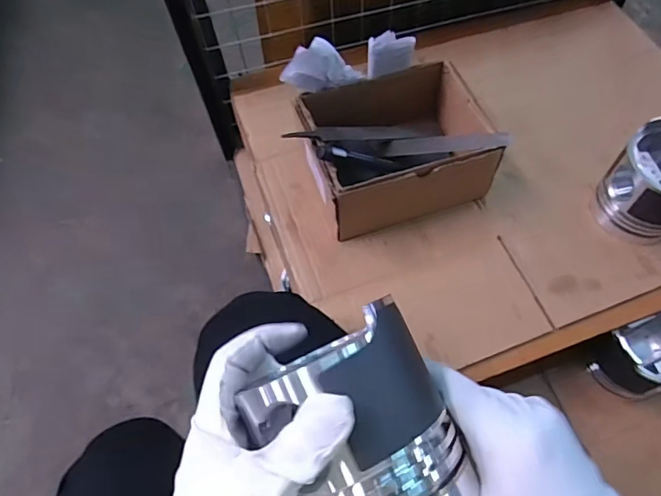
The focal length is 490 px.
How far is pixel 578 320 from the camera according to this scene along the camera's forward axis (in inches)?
19.74

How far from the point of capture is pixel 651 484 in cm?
54.6

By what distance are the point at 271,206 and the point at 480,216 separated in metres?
0.25

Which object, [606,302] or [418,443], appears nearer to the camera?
[418,443]

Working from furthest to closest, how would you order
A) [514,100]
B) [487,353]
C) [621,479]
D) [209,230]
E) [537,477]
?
[209,230] > [514,100] > [621,479] > [487,353] > [537,477]

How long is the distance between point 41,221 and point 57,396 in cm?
36.2

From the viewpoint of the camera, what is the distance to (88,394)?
2.668ft

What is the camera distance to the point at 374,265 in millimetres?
543

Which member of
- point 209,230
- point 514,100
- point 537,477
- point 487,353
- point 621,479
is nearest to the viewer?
point 537,477

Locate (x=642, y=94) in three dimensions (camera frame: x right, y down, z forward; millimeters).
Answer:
(437, -215, 647)

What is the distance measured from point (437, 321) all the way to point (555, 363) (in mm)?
195

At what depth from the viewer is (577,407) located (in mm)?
582

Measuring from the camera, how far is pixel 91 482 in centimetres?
51.7

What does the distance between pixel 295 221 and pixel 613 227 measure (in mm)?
375

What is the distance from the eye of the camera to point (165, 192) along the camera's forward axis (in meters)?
1.02

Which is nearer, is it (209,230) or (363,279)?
(363,279)

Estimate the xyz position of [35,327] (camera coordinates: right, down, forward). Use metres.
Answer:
(-0.517, 0.140, 0.902)

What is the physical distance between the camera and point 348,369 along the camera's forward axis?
0.23 meters

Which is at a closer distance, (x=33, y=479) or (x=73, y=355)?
(x=33, y=479)

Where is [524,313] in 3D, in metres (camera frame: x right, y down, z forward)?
(0.210, 0.071, 0.511)

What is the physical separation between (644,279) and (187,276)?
0.73m

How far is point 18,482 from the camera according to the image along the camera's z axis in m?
0.74

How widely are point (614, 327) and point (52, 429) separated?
807 mm
